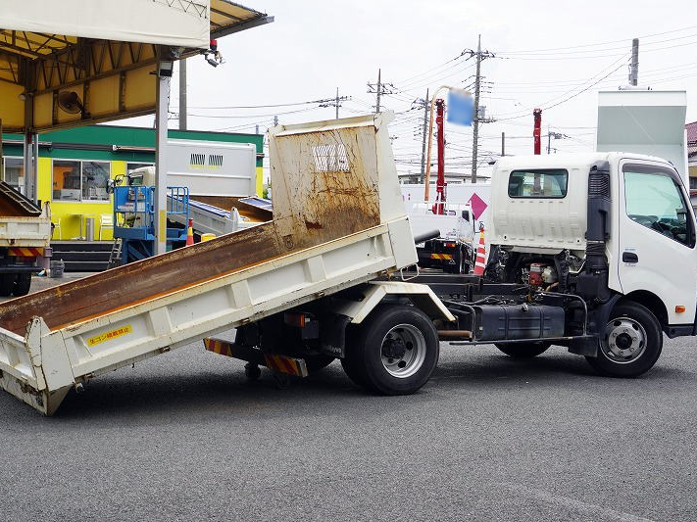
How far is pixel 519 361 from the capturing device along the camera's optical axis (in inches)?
442

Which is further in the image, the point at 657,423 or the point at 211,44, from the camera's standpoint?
the point at 211,44

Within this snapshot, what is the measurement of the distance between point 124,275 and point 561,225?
4711 millimetres

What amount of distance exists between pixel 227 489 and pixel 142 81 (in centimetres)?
1361

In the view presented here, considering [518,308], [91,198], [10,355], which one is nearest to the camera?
[10,355]

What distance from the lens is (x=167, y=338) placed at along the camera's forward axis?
24.0 ft

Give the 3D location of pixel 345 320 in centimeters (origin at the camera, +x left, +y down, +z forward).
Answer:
(3, 54, 830)

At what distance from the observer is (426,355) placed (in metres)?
8.61

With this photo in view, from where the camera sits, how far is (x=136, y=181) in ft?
80.7

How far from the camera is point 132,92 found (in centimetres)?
1833

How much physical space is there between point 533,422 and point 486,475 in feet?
5.85

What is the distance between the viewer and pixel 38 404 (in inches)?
287

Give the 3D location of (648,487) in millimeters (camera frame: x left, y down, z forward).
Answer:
(-1957, 1478, 6008)

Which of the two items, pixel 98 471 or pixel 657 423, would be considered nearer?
pixel 98 471

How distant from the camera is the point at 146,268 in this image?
9188 millimetres

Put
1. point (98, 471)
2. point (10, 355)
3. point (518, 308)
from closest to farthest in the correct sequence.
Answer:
1. point (98, 471)
2. point (10, 355)
3. point (518, 308)

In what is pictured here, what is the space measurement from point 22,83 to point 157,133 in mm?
7954

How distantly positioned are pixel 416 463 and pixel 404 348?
2.28 m

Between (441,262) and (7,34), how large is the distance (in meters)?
12.8

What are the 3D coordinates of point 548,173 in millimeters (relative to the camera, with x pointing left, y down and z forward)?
(-2233, -974, 10263)

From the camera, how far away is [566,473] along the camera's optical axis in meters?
6.25

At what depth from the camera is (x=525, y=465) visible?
6.41 metres

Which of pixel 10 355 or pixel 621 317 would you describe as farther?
pixel 621 317
